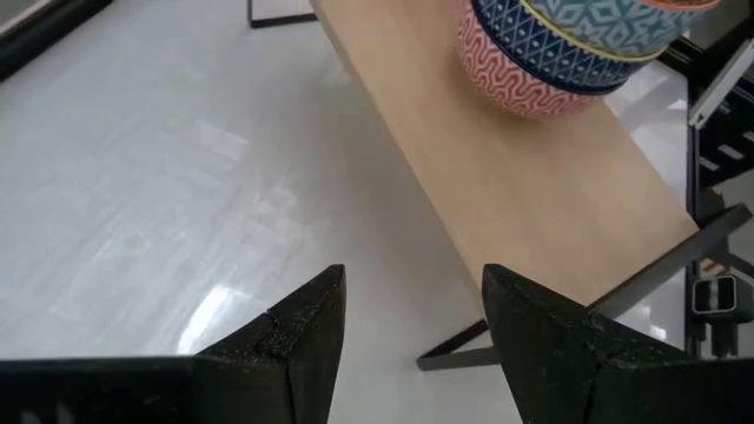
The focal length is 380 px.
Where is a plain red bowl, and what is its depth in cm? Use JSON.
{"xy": [516, 90], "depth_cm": 22.5}
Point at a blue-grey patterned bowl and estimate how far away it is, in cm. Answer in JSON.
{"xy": [563, 60], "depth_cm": 19.8}
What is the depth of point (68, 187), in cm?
30.8
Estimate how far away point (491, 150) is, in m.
0.252
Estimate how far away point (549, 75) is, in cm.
20.9
